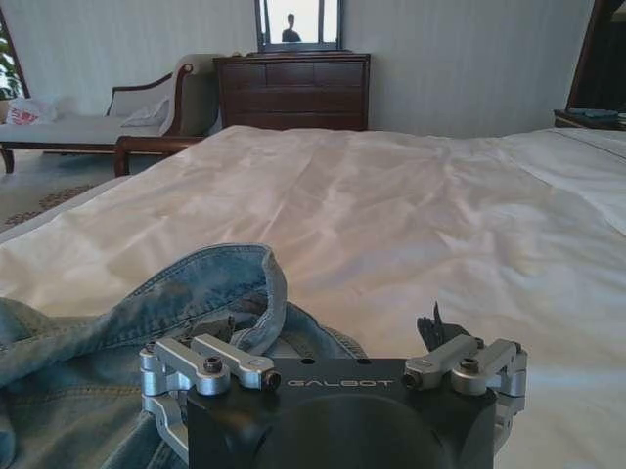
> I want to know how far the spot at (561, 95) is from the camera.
Approx. 3.03 metres.
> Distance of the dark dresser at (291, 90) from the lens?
Approx. 2.86 metres.
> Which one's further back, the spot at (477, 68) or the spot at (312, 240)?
The spot at (477, 68).
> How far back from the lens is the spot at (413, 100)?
Approx. 3.22 metres.
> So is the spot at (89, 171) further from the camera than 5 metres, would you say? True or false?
False.
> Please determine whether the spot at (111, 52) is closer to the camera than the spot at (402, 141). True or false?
False.
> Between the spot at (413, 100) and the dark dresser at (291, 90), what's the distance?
Approx. 1.07 metres.
